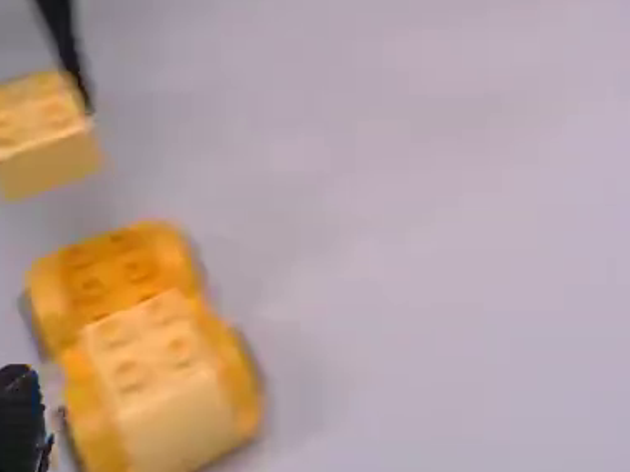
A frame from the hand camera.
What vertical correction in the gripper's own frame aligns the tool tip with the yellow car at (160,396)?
77 mm down

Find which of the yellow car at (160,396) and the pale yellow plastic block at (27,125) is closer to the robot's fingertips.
yellow car

